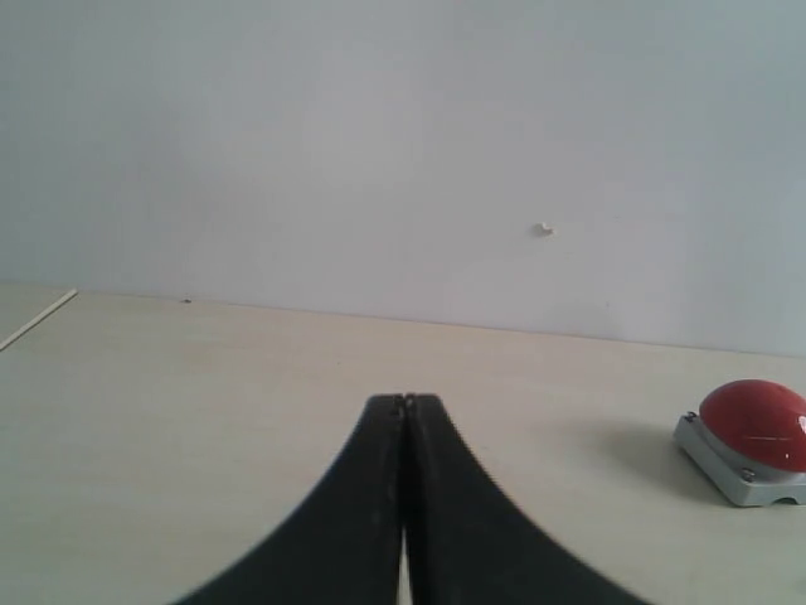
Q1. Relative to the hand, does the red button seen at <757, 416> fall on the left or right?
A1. Right, that's it.

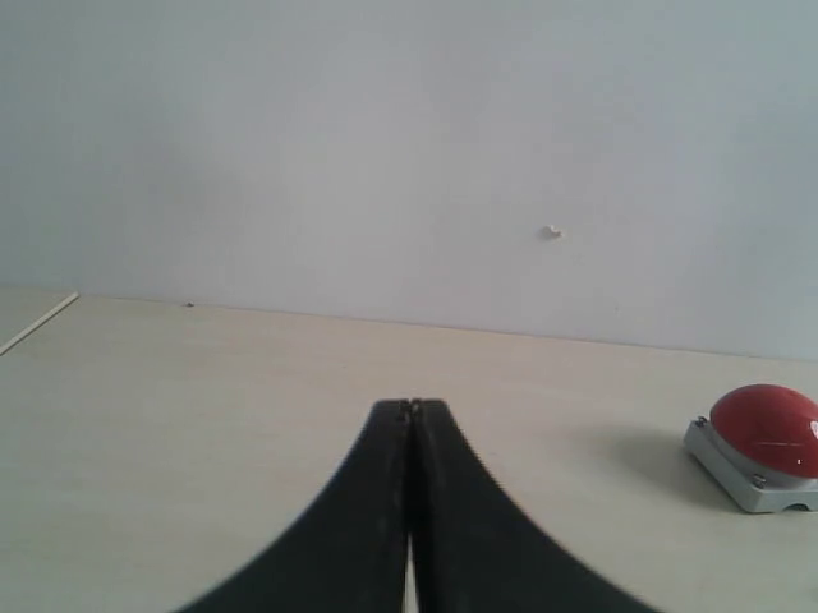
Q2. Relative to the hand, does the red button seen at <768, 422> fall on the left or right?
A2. Right, that's it.

